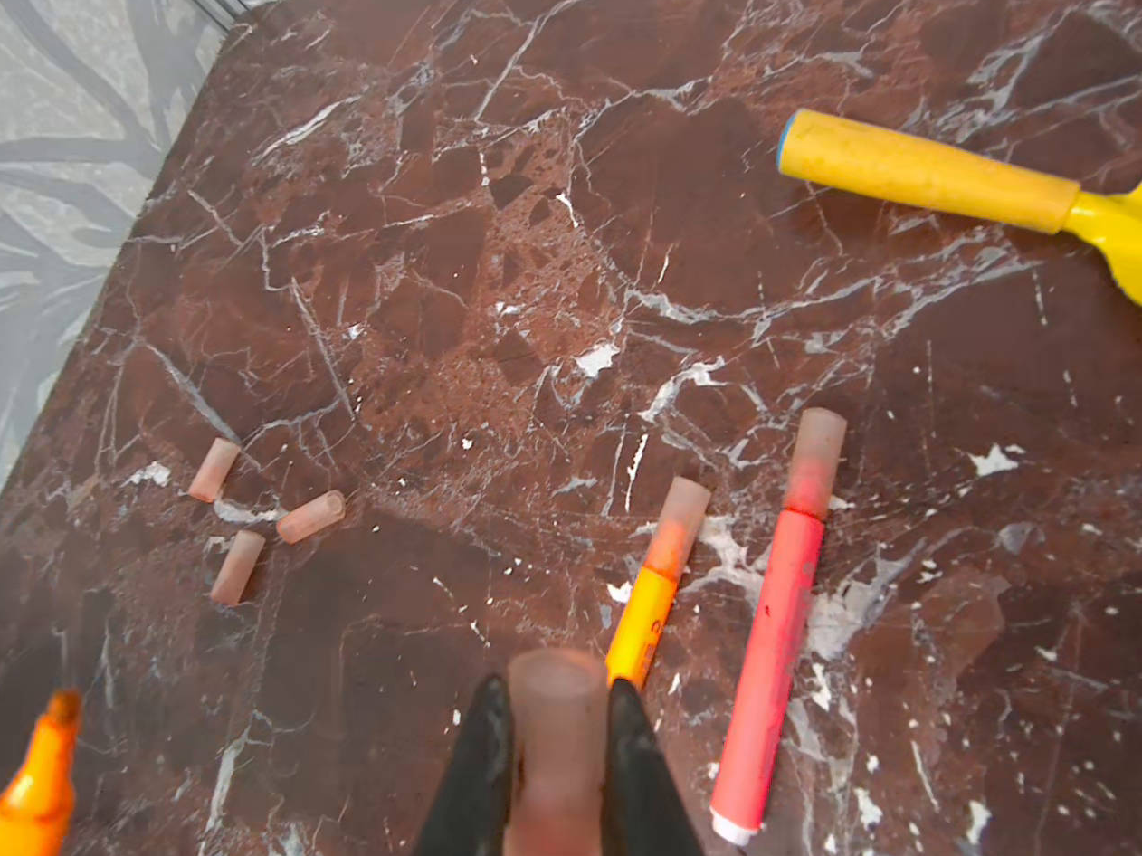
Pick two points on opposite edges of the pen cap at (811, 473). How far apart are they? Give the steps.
True size ≈ 3.7 cm
Edge pixels: (802, 513), (826, 409)
Size in pixels = sqrt((826 - 802)^2 + (513 - 409)^2) = 107 px
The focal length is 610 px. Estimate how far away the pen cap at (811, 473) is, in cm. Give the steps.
Depth = focal length * true size / size in pixels = 610 * 3.7 / 107 = 21.1 cm
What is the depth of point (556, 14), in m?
0.412
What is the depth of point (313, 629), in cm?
31.4
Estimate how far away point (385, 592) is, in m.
0.302
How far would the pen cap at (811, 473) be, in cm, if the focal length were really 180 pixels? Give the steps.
Depth = focal length * true size / size in pixels = 180 * 3.7 / 107 = 6.2 cm
